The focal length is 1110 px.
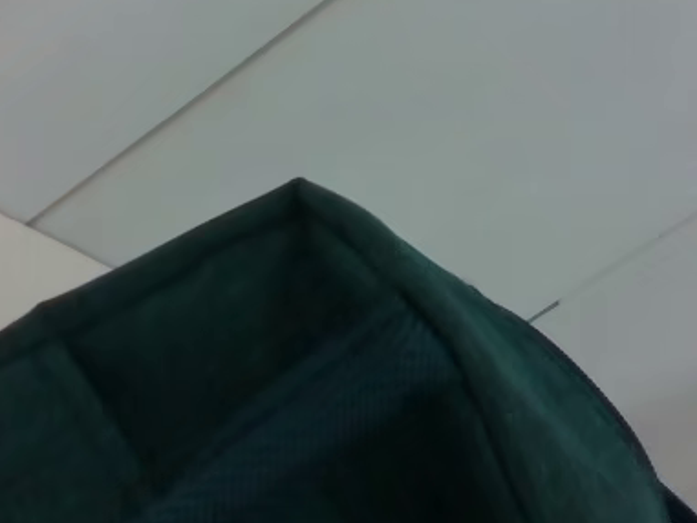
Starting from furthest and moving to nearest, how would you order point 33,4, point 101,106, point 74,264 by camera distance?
1. point 74,264
2. point 101,106
3. point 33,4

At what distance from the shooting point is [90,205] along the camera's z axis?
504 millimetres

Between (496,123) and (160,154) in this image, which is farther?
(496,123)

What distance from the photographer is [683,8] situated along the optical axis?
553 millimetres

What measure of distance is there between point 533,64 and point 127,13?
214 mm

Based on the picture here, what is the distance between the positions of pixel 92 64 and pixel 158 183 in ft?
0.28

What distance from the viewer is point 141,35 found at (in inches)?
17.03

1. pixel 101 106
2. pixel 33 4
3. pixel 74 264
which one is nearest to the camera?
pixel 33 4

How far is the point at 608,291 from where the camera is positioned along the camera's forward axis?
2.578ft

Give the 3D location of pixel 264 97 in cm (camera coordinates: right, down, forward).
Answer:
(-3.7, -7.2, 48.8)

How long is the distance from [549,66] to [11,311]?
0.921 feet

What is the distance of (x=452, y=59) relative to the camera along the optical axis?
20.33 inches

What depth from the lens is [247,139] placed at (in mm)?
507

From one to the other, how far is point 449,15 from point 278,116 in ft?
0.29

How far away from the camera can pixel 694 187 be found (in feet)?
2.33

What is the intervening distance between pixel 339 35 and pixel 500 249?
9.57 inches

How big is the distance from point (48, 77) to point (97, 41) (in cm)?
2.5

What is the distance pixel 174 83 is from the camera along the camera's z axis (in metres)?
0.46

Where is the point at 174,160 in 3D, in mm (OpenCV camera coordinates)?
(-78, -46, 500)

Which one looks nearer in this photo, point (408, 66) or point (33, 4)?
point (33, 4)

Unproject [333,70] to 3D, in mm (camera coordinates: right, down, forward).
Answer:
(-6, -85, 491)

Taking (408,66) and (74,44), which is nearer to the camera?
(74,44)

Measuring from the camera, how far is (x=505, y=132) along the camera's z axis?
581 mm
